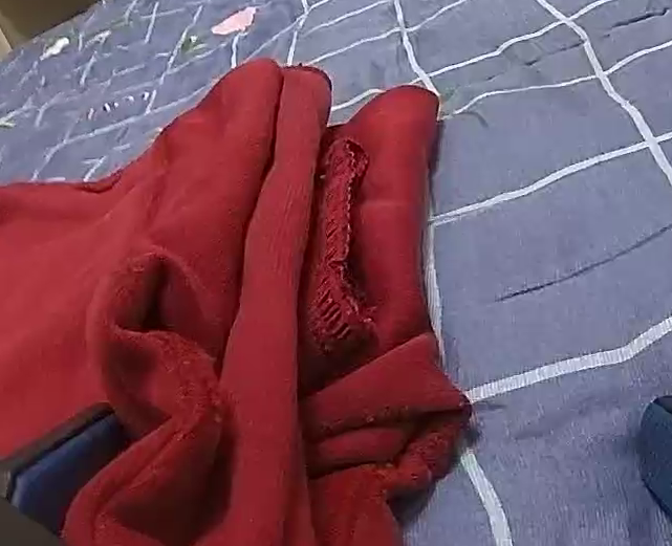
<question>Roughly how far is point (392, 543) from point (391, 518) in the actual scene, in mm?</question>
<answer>6 millimeters</answer>
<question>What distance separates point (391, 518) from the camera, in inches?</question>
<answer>5 inches</answer>
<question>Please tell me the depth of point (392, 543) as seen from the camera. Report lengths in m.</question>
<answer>0.14 meters</answer>
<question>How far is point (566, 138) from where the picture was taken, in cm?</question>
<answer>23 centimeters</answer>
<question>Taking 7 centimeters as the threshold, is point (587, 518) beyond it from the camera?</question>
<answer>Yep</answer>
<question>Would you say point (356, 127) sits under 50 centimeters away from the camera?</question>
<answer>Yep</answer>
